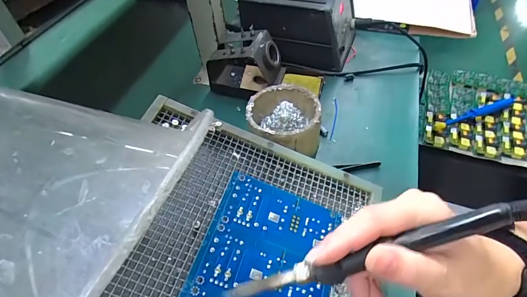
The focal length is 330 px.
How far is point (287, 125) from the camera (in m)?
0.38
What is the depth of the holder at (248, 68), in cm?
47.8
